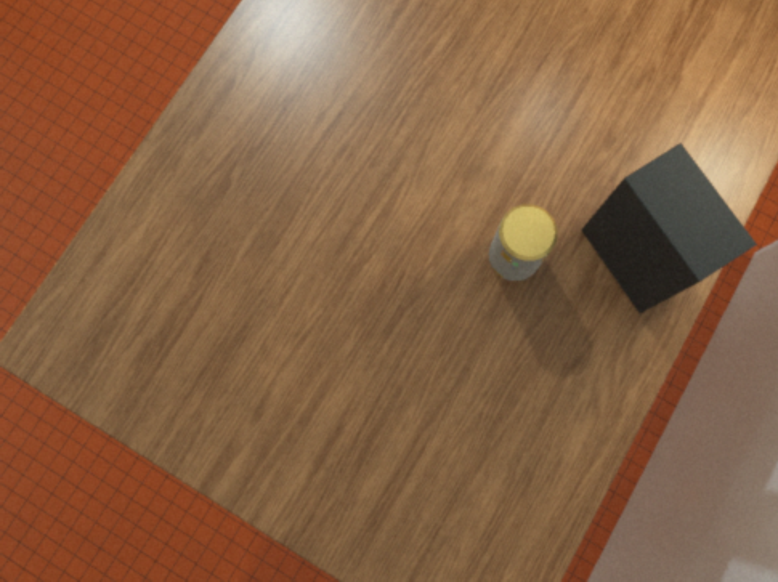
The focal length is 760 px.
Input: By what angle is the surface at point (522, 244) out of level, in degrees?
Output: 1
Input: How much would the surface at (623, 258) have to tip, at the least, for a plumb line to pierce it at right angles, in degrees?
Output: 90
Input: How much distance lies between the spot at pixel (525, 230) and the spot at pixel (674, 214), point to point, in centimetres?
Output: 16
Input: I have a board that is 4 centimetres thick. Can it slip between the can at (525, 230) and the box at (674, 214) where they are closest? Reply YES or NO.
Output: YES
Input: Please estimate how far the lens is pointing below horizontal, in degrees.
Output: 79
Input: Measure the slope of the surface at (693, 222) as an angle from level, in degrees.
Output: 0
